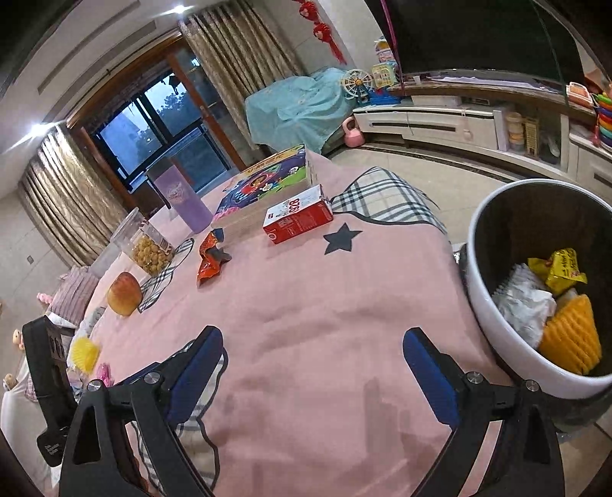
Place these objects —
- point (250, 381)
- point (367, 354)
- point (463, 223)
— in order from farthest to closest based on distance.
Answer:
point (463, 223), point (250, 381), point (367, 354)

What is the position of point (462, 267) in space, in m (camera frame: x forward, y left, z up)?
(0.163, -0.122, -0.004)

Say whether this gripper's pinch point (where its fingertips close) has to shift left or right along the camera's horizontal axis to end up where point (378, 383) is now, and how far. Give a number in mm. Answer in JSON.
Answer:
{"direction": "right", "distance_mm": 43}

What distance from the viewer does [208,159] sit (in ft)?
11.10

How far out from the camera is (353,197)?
29.7cm

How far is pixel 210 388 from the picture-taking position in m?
0.19

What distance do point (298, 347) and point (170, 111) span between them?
161.56 inches

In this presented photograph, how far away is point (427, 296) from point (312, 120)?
5.738 feet

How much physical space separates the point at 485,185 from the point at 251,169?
3.383 ft

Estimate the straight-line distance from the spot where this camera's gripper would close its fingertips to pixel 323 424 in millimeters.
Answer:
72

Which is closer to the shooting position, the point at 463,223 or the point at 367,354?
the point at 367,354

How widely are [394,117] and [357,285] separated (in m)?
1.50

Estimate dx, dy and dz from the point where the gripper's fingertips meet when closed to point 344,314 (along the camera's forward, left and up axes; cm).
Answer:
(5.8, -2.6, -0.6)

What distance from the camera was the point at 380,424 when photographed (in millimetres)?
116

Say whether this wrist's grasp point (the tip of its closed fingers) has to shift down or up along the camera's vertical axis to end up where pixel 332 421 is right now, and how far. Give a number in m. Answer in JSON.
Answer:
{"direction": "down", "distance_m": 0.069}

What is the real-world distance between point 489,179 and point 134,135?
14.307 ft

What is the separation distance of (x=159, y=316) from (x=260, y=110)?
2.11 metres

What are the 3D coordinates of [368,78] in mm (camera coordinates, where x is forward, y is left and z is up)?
(1333, -431, 1389)

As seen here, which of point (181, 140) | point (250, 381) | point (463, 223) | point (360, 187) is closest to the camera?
point (250, 381)

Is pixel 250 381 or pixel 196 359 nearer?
pixel 196 359

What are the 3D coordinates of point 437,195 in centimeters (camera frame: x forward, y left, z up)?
(95.8, -59.3, 31.4)

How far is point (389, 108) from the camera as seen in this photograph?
1220 millimetres

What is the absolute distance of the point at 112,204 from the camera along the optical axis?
177.4 centimetres

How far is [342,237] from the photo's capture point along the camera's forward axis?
0.834 ft

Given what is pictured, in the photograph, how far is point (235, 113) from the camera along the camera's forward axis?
2.00m

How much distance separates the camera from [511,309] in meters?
0.15

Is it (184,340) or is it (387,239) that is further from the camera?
(184,340)
